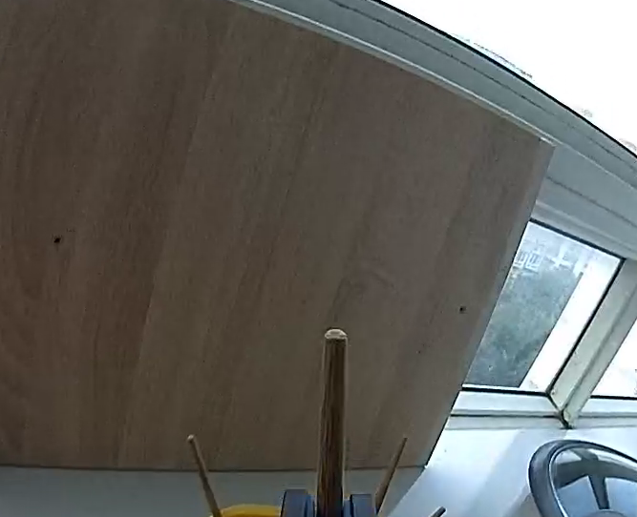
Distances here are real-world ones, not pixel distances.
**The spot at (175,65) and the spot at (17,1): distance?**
12.8 cm.

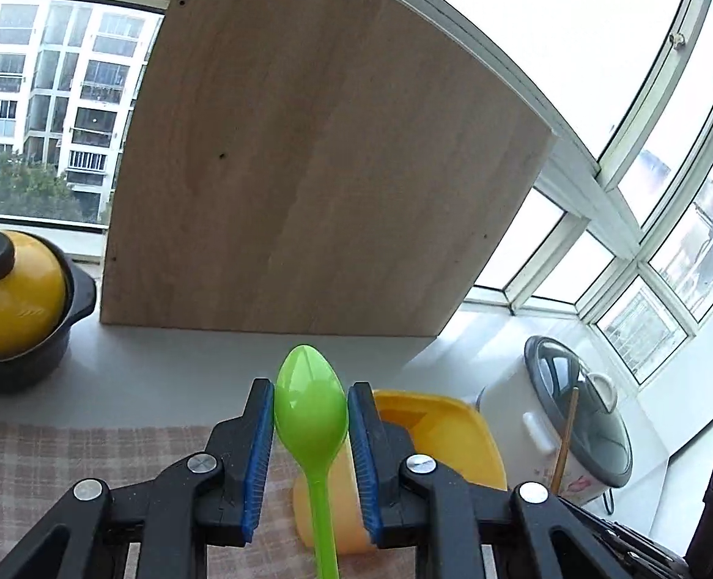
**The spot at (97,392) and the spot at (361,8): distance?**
43.4 cm.

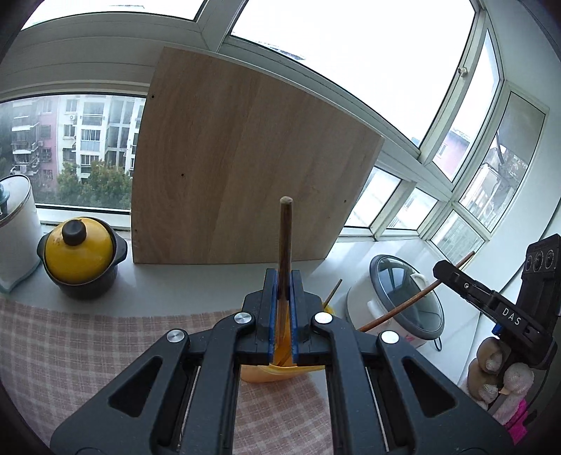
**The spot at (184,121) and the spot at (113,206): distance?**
31.6 cm.

